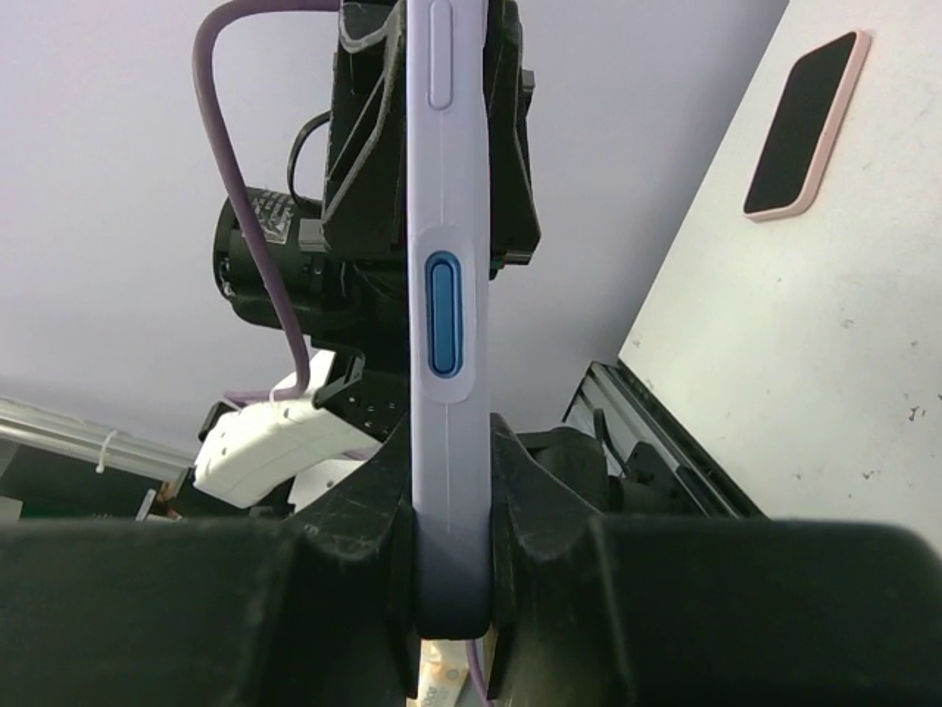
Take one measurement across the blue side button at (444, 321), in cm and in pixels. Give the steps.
True span ~ 1.9 cm
Opposite edges: (442, 252), (447, 377)
Span in the image = sqrt((447 - 442)**2 + (377 - 252)**2) = 125 px
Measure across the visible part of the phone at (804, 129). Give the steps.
True span ~ 15.3 cm
Opposite edges: (772, 219), (837, 39)
Span in the image = sqrt((837 - 772)**2 + (219 - 39)**2) = 191 px
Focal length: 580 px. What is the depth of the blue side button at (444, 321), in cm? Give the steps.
Depth = focal length * true span / span in the image = 580 * 1.9 / 125 = 8.8 cm
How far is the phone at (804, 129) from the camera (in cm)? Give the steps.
Depth = focal length * true span / span in the image = 580 * 15.3 / 191 = 46.5 cm
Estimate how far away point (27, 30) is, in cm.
55.5
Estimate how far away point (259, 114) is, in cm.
59.7
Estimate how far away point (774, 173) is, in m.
0.490
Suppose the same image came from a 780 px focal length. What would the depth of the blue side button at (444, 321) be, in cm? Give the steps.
Depth = focal length * true span / span in the image = 780 * 1.9 / 125 = 11.9 cm
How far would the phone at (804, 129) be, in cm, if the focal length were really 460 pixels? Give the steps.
Depth = focal length * true span / span in the image = 460 * 15.3 / 191 = 36.8 cm
